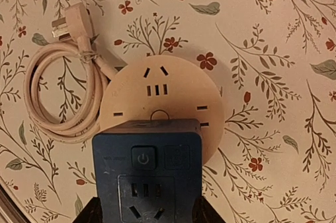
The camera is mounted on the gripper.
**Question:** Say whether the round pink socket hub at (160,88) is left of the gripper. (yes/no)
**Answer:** No

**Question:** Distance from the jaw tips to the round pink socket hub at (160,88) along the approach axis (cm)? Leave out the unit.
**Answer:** 10

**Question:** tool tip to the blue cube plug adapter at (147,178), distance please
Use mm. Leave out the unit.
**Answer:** 20

